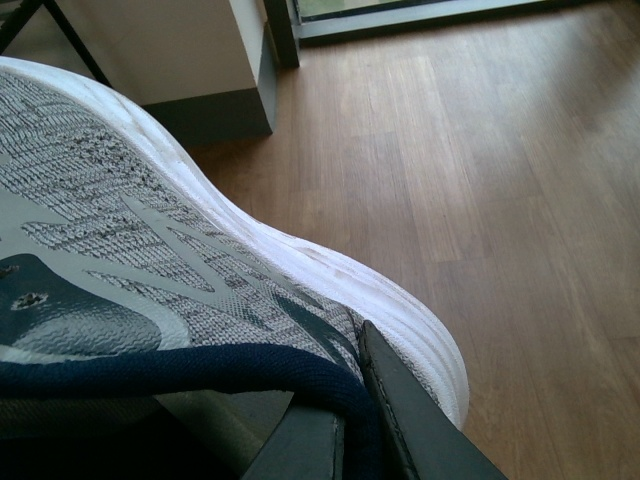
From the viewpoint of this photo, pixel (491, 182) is 0.74 m away.
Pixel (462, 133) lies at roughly 0.82 m from the camera.
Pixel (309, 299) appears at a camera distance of 0.10 m.
